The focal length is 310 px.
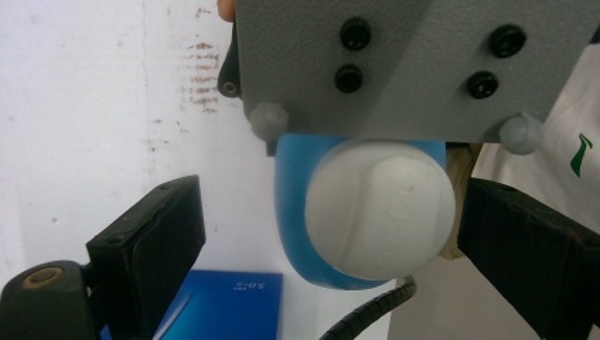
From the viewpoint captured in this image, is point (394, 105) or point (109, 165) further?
point (109, 165)

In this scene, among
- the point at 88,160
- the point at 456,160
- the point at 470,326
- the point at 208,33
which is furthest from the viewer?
the point at 470,326

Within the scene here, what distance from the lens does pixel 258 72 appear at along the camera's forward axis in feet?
0.21

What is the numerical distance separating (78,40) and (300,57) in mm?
363

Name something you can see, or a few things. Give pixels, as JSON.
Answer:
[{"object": "white cap", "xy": [381, 208]}]

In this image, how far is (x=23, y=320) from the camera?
52 millimetres

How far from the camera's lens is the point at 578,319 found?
0.209 ft

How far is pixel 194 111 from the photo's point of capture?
0.33 metres

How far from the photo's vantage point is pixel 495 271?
0.268ft

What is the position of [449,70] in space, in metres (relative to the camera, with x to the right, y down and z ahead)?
(0.030, -0.020, 0.062)

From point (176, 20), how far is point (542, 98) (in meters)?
0.34

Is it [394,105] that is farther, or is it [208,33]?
[208,33]

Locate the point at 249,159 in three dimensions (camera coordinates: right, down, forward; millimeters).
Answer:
(-56, -12, 342)

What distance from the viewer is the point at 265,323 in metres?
0.28

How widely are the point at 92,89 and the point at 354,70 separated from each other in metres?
0.36

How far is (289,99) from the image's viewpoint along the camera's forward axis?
0.07 m

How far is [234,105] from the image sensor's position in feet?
1.08
